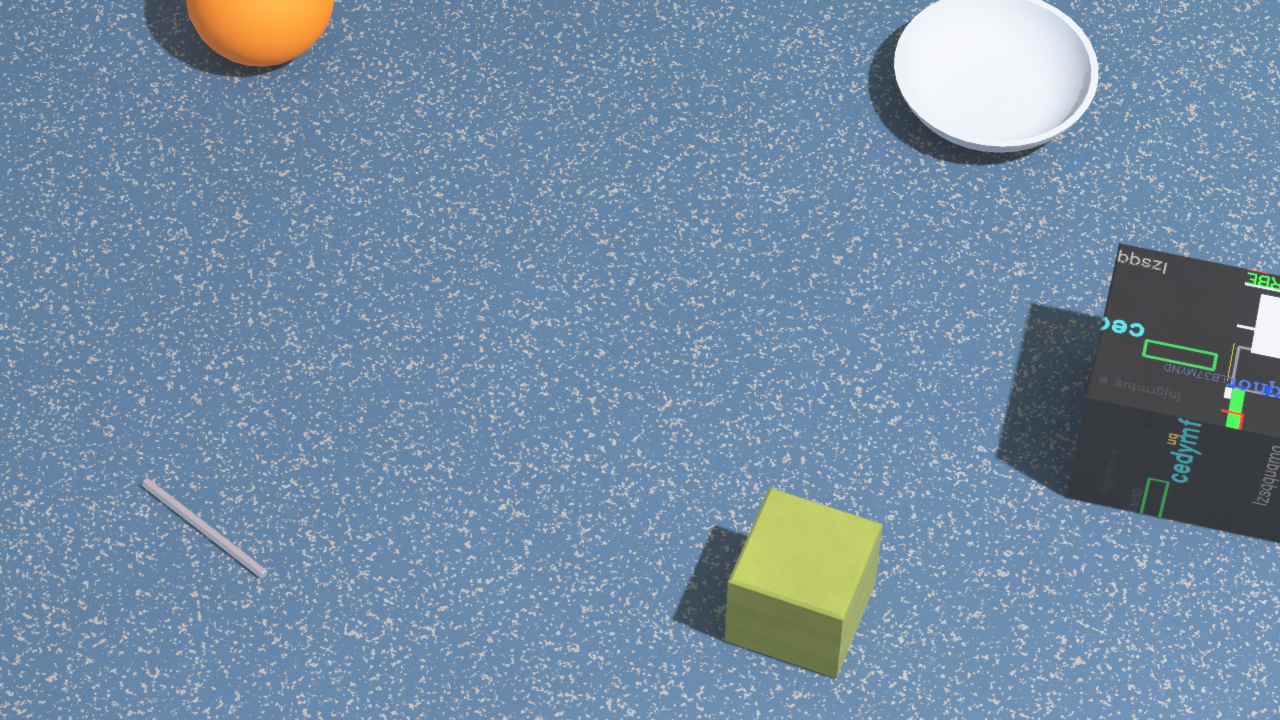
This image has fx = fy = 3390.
Which is at a greater distance from the camera, the block @ (802, 582) or point (779, 101)? point (779, 101)
What's the z-distance of the bowl @ (996, 72) from the camera? 149 centimeters
What's the distance to point (105, 451) from the camera position? 137 centimeters
From the camera, how far is point (869, 529)? 130 centimeters
what is distance of point (1123, 408) to the camera 131 centimeters
The bowl @ (996, 72) to the block @ (802, 582), how far? 31 centimeters
Depth of point (931, 84) from the viewer? 148 centimeters
